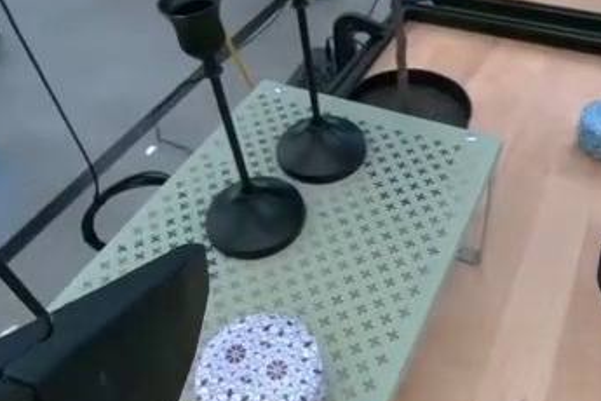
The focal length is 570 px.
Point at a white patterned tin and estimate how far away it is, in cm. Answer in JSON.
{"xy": [258, 373], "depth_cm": 26.4}
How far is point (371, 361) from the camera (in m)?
0.31
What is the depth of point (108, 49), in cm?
248.2
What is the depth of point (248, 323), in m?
0.28
